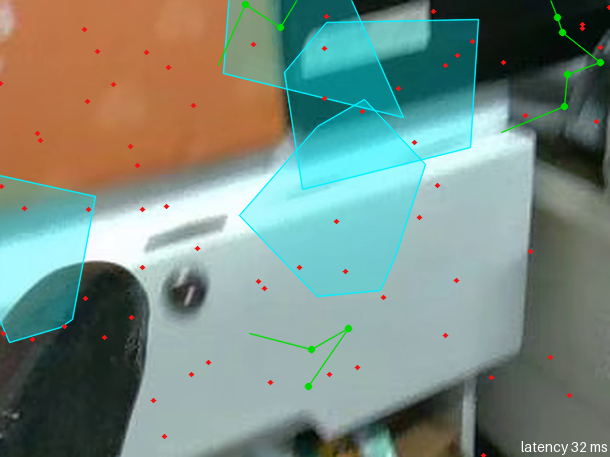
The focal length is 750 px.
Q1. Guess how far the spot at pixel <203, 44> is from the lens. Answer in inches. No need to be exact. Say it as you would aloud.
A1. Twelve inches

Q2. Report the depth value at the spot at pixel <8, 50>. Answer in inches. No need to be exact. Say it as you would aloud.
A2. Eleven inches

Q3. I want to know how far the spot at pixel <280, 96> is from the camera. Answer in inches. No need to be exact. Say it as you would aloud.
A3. Fourteen inches

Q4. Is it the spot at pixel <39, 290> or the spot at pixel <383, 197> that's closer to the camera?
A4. The spot at pixel <39, 290>

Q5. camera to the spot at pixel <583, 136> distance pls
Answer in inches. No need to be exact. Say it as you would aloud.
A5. Sixteen inches

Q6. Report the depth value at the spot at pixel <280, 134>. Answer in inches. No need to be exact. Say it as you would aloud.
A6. Fourteen inches

